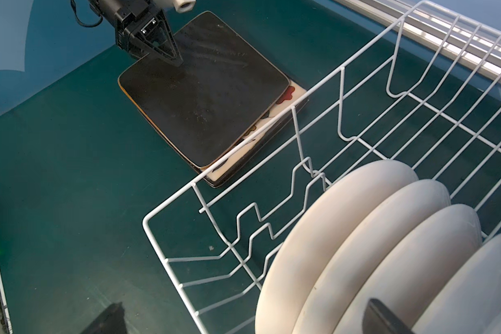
What side-to-side motion aligns the claw with the black square plate located at (208, 91)?
=> Left 5.2 centimetres
Estimate the distance from the camera to the black square plate located at (208, 91).
=> 46.7 centimetres
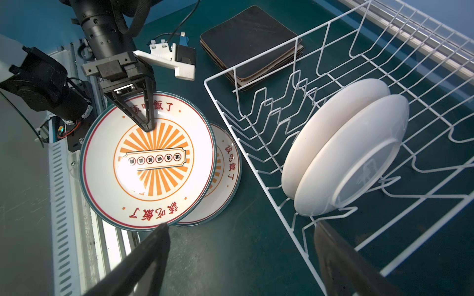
What side-to-side motion aligns the claw with the matching plate located at (225, 174)?
=> Left 2.6 centimetres
Estimate the distance from the camera to the matching plate located at (225, 174).
=> 33.3 centimetres
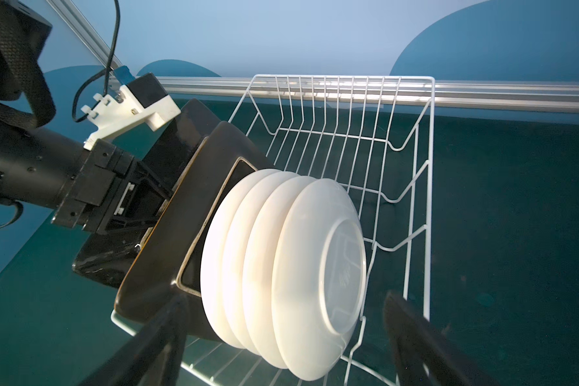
What side-to-side motion aligns the claw with the outermost square plate located at (109, 267)?
=> Left 16.1 centimetres
Estimate the distance from the camera to the outermost square plate located at (109, 267).
=> 20.4 centimetres
